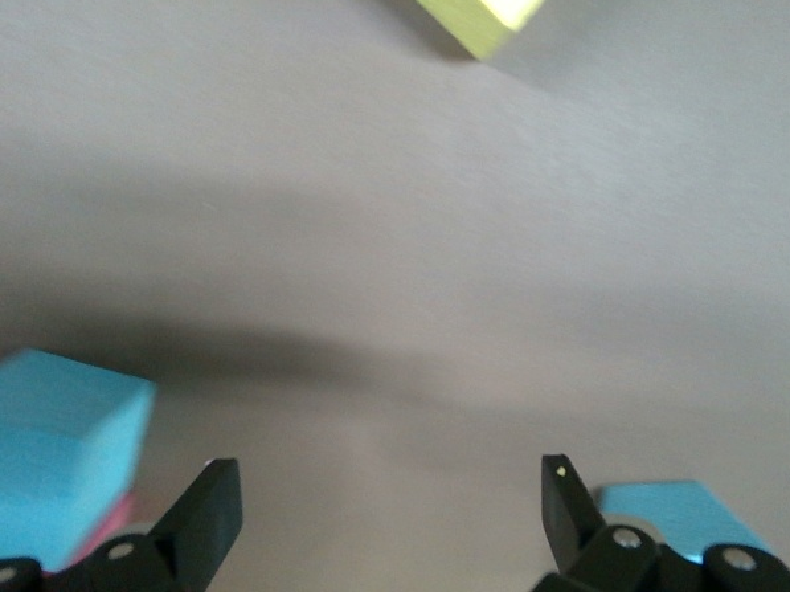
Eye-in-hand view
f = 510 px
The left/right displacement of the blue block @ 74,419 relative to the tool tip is 133 mm to the left.
